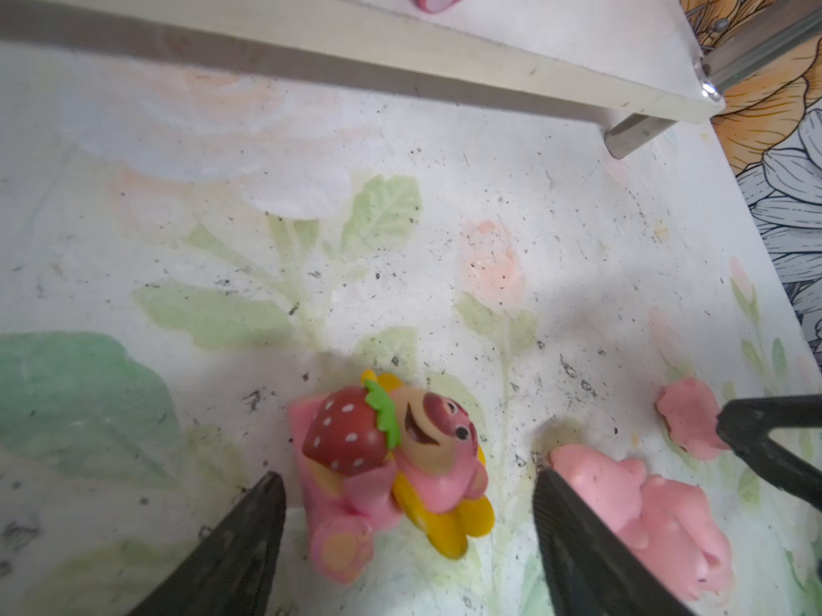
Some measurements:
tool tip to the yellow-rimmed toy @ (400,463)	1 centimetre
